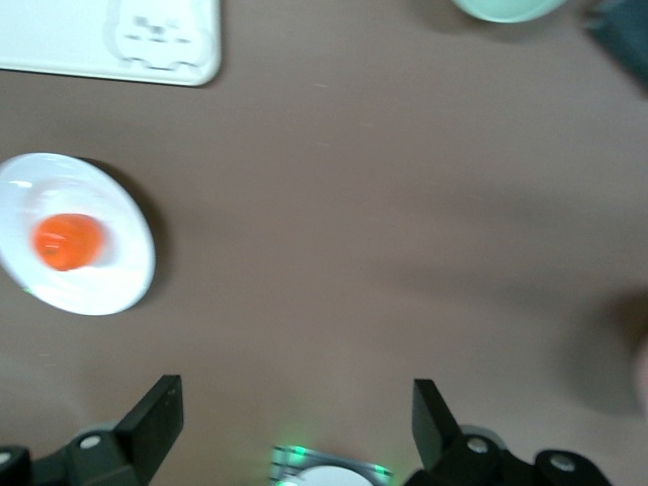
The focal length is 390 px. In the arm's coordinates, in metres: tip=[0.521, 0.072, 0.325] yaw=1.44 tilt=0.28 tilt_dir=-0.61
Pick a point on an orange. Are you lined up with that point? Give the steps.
Orange: at (66, 240)
Spot straight below the gripper: (351, 196)
Offset right in the picture ≈ -0.345 m
Offset up in the picture ≈ -0.048 m
Picture right, in the arm's axes = (cos(yaw), sin(yaw)) = (cos(1.44), sin(1.44)) = (0.130, 0.991)
Picture up, in the arm's axes = (-sin(yaw), cos(yaw)) = (-0.991, 0.130)
Move = offset right × picture right + offset up × picture up = -0.345 × (0.130, 0.991) + (-0.048) × (-0.991, 0.130) = (0.003, -0.348) m
New position = tip + move = (0.521, 0.072) + (0.003, -0.348) = (0.524, -0.276) m
Distance to move = √(0.003² + (-0.348)²) = 0.348 m
Lined up (within 0.02 m)? 0.348 ≥ 0.02, so no
